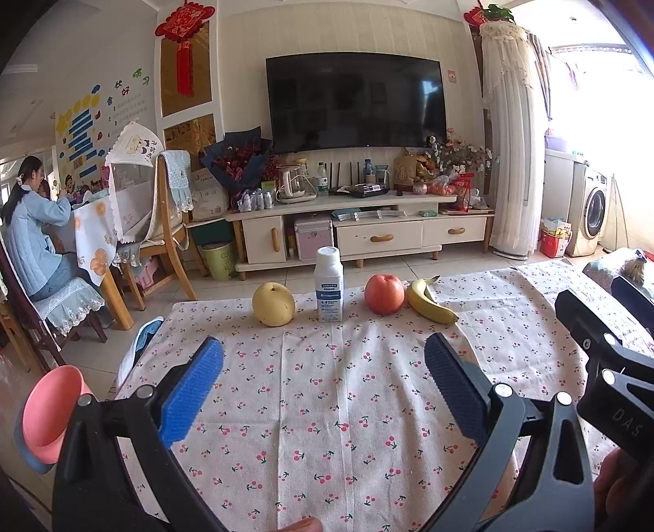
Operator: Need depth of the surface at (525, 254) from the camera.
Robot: About 1.42 m.
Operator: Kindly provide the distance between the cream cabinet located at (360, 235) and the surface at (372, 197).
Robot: About 0.24 m.
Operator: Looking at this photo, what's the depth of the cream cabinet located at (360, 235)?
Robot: About 1.48 m.
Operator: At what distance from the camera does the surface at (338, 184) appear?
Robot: About 1.67 m.
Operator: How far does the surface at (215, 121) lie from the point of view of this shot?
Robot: About 1.38 m.
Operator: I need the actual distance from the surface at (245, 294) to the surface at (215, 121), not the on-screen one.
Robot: About 1.18 m.
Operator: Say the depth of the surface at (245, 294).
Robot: About 1.43 m.
